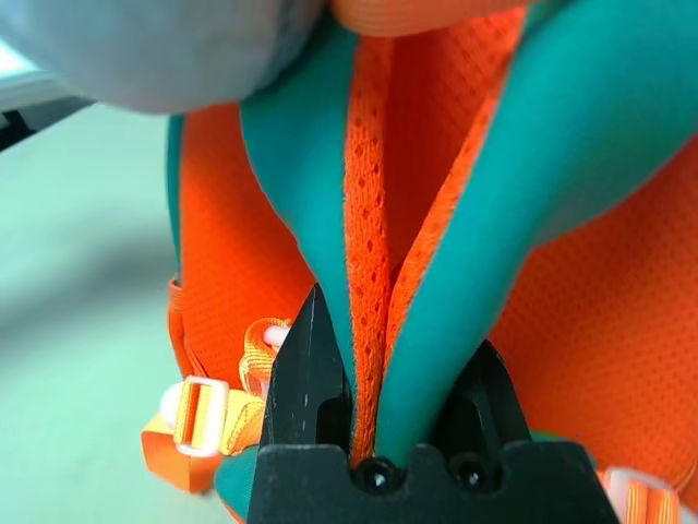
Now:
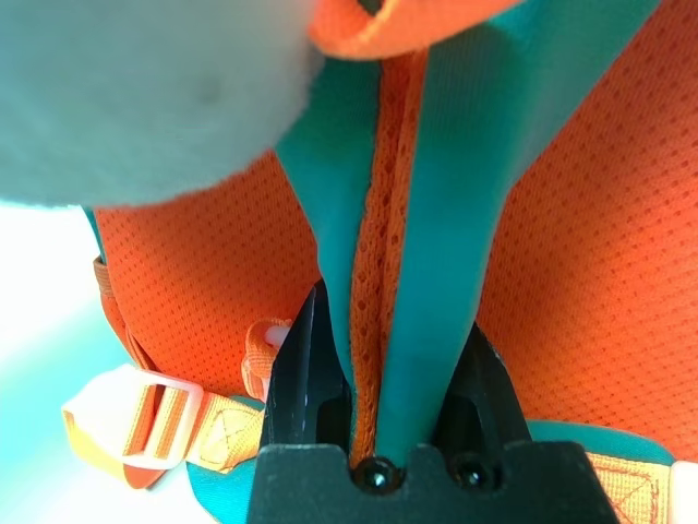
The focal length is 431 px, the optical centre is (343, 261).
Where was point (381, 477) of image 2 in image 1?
on the gripper
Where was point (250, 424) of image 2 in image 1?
hidden
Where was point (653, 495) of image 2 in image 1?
out of view
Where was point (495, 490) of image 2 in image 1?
on the gripper
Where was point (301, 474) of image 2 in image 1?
on the gripper
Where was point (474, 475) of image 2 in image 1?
on the gripper
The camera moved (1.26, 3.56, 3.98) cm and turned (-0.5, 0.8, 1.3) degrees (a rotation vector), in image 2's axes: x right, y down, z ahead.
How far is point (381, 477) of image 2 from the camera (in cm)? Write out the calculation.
Match in image 1: it moves with the camera, so can't triangulate
Depth by eye ≈ 6.4 cm
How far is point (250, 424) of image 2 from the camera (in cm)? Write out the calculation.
Match in image 1: hidden, so can't triangulate
Depth by eye ≈ 15.4 cm
